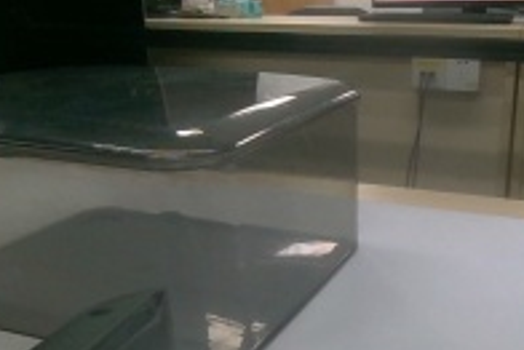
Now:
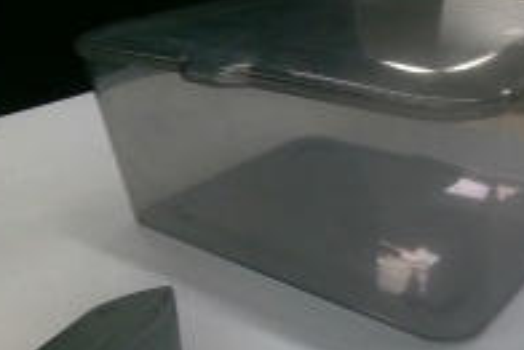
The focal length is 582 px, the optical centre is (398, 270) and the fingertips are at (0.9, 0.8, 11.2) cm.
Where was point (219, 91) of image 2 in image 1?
out of view
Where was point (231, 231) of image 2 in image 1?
[0, 299]
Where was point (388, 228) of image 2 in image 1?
[157, 279]
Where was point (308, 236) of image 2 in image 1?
[80, 294]
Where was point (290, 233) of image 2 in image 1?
[61, 294]
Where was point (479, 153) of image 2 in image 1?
[232, 205]
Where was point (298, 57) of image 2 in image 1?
[46, 124]
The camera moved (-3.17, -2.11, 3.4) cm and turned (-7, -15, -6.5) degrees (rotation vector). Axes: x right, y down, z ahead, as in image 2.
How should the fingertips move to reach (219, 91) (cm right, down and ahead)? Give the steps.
Same point in image 1: out of view, so can't triangulate
Estimated depth ≈ 24.3 cm
Right of the camera = (x - centre x) · depth / focal length = (219 - 398) · 24.3 / 582 = -7.5 cm
Down from the camera = (y - centre y) · depth / focal length = (91 - 270) · 24.3 / 582 = -7.5 cm
From the fingertips = (right, down, depth) - fingertips = (-7.5, -7.5, 24.3) - (0.9, 0.8, 11.2) = (-8.4, -8.3, 13.1) cm
Between the fingers? no
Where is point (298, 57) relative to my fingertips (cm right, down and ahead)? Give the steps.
Same point in image 1: (46, 124)
Lens distortion: small
Corrected for the turn = (46, 124) rotated by (7, 15, 6.5) degrees = (240, 38)
Shift in x = 240 - 298 = -58 px
Pixels from centre = 240 - 398 = -158 px
Depth = (focal length · move right - pixels from centre · move ahead) / shift = (582 · (-3.17) - (-158) · 3.4) / (-58) = (-1844.94 - (-537.2)) / (-58) = -1307.74 / (-58) = 22.5 cm
Right of the camera = (x - centre x) · depth / focal length = (298 - 398) · 22.5 / 582 = -3.9 cm
Down from the camera = (y - centre y) · depth / focal length = (57 - 270) · 22.5 / 582 = -8.2 cm
From the fingertips = (right, down, depth) - fingertips = (-3.9, -8.2, 22.5) - (0.9, 0.8, 11.2) = (-4.8, -9.0, 11.3) cm
Between the fingers? no
